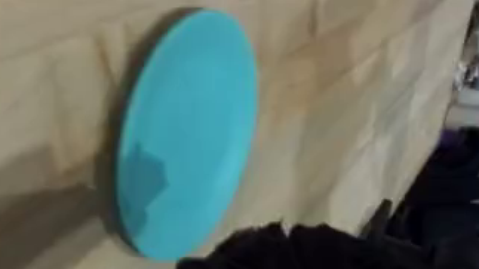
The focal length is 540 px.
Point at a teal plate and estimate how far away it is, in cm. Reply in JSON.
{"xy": [186, 140], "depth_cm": 24.9}
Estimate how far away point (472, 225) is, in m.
1.64
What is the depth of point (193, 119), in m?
0.25
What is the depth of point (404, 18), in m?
0.55
